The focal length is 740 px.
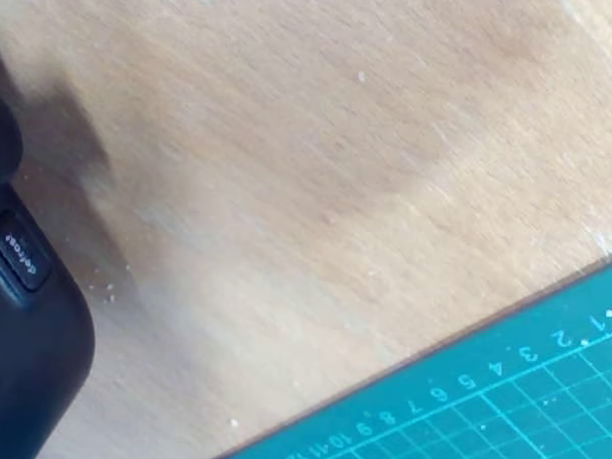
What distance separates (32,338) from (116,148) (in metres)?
0.09

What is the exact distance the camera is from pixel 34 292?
0.27 metres

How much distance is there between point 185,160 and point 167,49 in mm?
44

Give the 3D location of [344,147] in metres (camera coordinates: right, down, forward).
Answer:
(0.014, -0.030, 0.279)

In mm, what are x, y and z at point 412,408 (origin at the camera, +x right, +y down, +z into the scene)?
(48, 80, 336)

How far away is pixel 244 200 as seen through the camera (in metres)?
0.30

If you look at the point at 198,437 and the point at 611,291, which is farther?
the point at 198,437

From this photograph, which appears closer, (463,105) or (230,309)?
(463,105)

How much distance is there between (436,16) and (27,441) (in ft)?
0.66

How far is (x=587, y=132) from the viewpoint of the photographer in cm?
25.6

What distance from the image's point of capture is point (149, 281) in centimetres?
33.7

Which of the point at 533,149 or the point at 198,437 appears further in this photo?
the point at 198,437

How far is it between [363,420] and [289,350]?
0.05 m

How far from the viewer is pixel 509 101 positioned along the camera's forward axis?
25.7 centimetres

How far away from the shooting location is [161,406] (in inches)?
15.01

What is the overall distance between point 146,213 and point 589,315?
0.18m

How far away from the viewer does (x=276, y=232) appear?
306mm

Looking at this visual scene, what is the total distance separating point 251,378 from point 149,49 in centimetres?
16.1

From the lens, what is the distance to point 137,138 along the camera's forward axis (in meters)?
0.30

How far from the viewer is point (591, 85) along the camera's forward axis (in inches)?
9.79

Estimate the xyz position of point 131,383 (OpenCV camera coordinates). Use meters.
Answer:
(-0.090, 0.080, 0.378)
